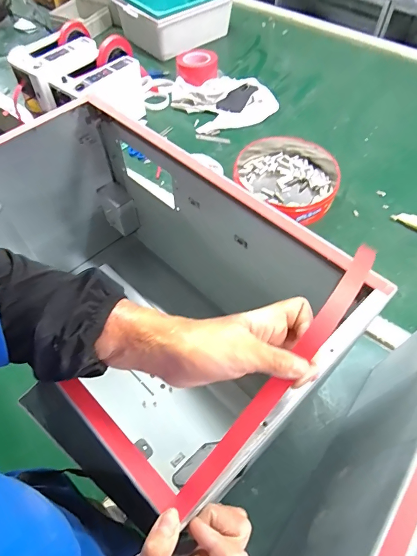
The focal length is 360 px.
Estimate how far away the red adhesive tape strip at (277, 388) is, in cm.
27.5
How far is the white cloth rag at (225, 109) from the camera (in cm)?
108.9
